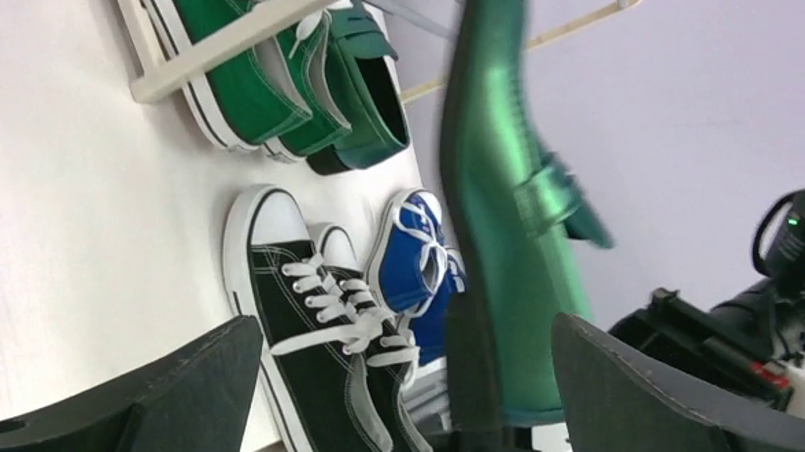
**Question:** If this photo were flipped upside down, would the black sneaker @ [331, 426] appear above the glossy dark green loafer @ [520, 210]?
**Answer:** Yes

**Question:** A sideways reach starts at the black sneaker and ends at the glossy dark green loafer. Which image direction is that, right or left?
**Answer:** Right

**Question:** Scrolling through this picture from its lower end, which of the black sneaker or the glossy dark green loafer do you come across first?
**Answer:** The black sneaker

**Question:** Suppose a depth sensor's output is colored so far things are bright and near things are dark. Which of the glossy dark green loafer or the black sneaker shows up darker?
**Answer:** The glossy dark green loafer

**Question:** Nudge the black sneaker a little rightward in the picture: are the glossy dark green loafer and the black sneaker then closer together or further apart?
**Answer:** Closer together

